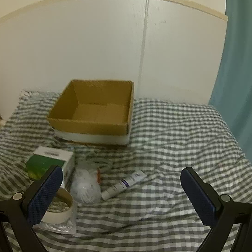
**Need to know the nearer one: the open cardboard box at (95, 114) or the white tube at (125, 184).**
the white tube

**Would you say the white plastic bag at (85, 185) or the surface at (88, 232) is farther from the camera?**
the white plastic bag at (85, 185)

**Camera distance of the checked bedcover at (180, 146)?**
roughly 0.391 m

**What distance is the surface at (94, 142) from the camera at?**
roughly 0.379 m

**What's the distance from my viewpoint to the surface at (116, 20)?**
roughly 0.391 m

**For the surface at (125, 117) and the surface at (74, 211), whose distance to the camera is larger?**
the surface at (125, 117)

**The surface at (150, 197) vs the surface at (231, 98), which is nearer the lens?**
the surface at (150, 197)

